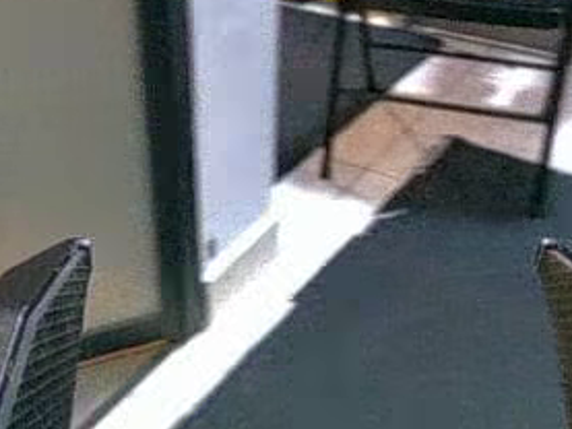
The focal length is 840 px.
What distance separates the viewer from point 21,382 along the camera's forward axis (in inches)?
3.12

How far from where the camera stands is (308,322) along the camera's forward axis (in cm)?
124.1

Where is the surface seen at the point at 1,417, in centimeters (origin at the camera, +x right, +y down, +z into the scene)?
(-2.6, 1.8, 7.5)

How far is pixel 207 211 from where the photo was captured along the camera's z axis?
44.95 inches

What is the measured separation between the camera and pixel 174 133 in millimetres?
1028

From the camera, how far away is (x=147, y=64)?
38.23 inches

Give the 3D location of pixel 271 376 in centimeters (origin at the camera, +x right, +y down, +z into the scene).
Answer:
(-2.1, 21.9, 115.3)

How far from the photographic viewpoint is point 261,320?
1243 mm

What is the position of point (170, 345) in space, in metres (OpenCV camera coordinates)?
(-0.165, 0.186, 1.197)

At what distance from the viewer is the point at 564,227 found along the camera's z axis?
143.5 centimetres

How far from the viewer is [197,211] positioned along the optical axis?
3.645 ft

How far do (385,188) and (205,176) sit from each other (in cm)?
50.6

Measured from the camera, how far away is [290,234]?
1.410m
